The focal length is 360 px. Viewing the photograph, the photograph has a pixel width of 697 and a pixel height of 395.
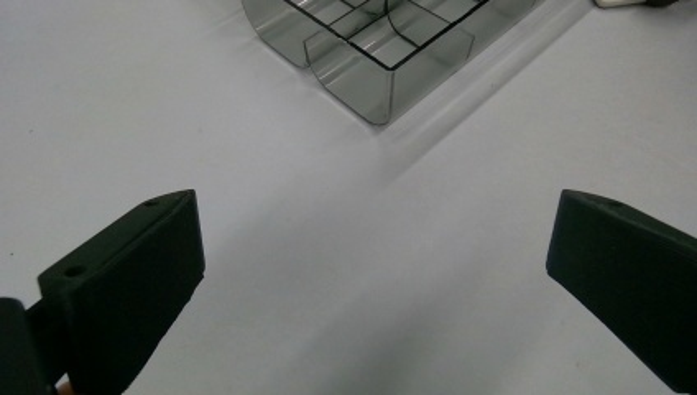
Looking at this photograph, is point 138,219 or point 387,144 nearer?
point 138,219

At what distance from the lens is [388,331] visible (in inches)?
5.49

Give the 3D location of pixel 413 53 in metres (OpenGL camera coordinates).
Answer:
(0.027, 0.059, -0.146)

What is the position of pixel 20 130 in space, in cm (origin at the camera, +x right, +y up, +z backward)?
(-18.6, 3.8, -20.0)

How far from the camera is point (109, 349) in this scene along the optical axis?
6.1 cm

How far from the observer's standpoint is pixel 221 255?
0.158 meters

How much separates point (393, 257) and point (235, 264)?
69 mm

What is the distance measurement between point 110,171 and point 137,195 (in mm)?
23

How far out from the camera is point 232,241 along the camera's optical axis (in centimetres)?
16.2

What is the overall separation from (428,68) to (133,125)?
0.528ft

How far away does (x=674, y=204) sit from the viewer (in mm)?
157

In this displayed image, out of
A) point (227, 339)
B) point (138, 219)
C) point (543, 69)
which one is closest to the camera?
point (138, 219)

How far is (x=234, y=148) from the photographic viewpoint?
18.6 centimetres

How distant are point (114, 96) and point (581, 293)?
0.802ft

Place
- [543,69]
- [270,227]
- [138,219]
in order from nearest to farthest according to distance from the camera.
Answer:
1. [138,219]
2. [270,227]
3. [543,69]

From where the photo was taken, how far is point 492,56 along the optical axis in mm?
206

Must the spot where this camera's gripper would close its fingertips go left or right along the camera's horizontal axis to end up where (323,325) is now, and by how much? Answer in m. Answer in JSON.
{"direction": "left", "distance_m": 0.020}

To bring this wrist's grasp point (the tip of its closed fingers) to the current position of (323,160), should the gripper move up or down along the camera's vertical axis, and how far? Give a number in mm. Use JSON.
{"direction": "up", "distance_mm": 26}

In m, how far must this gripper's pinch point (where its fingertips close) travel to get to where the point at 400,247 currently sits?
0.046

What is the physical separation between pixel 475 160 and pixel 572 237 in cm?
9.6

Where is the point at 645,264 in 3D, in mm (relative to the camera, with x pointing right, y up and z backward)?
(55, -12, -66)

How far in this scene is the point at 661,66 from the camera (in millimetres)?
195

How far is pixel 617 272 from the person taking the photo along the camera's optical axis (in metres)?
0.072

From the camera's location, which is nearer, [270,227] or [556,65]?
[270,227]

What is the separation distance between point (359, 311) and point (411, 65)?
10.5 centimetres

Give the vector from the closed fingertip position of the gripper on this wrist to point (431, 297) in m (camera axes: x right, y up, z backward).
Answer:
(0.024, -0.033, -0.031)
